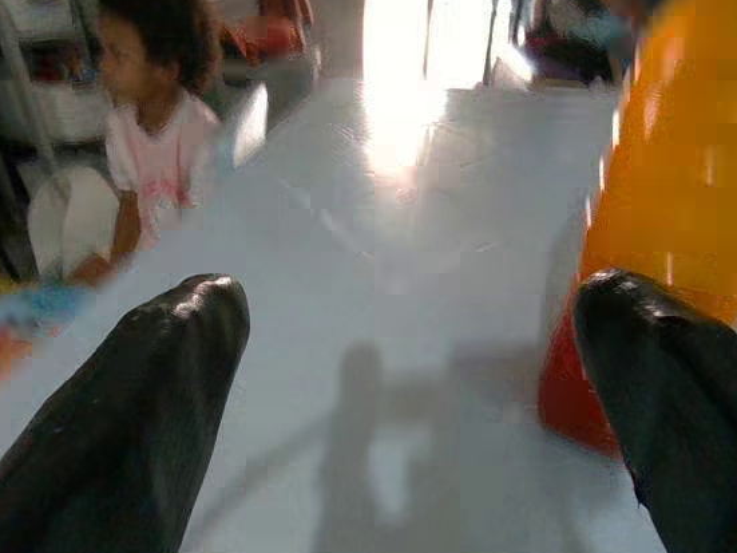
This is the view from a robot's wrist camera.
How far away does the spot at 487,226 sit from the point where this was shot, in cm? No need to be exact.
39 cm

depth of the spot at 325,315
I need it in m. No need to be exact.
0.30 m

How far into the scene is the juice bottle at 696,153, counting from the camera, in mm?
150 mm

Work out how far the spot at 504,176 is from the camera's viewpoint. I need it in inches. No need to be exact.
19 in

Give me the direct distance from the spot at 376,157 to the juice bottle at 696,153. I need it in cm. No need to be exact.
38 cm

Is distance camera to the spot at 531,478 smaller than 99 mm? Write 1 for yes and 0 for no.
0

